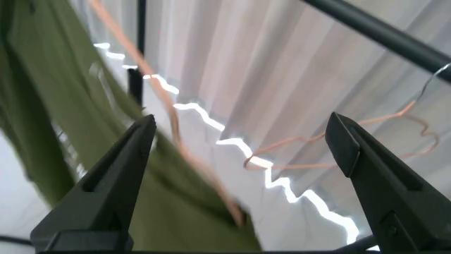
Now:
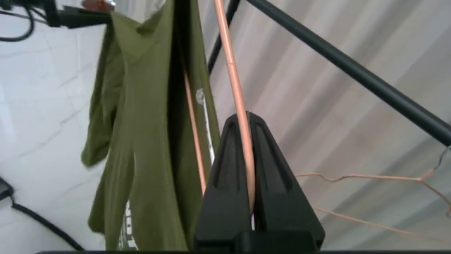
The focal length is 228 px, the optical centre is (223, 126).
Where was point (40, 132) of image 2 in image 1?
out of view
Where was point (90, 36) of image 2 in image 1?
out of view
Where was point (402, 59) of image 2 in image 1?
out of view
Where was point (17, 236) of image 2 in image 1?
out of view
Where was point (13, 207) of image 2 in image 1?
out of view
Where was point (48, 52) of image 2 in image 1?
out of view
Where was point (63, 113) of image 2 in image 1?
out of view
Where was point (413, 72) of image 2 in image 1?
out of view
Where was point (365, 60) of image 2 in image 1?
out of view
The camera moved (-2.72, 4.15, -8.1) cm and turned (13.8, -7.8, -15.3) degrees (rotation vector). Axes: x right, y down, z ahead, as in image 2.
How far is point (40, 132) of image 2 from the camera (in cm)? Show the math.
Same point in image 1: out of view, so can't triangulate
Estimated depth ~ 122.1 cm
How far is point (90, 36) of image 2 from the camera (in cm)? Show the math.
Same point in image 1: out of view, so can't triangulate
Estimated depth ~ 204.2 cm
